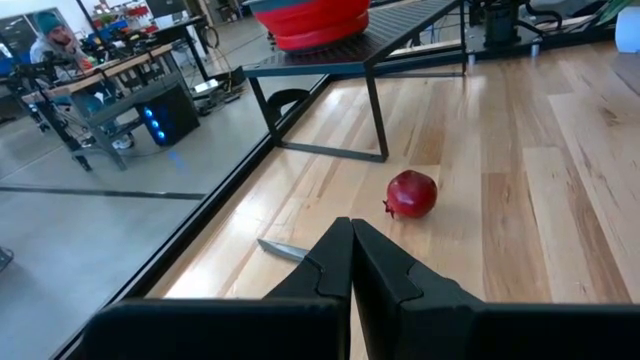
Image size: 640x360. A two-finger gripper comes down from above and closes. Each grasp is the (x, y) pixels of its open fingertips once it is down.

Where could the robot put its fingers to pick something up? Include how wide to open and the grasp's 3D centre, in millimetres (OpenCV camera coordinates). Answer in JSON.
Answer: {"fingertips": [[382, 192], [453, 216]], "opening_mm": 83, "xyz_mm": [94, 20, 329]}

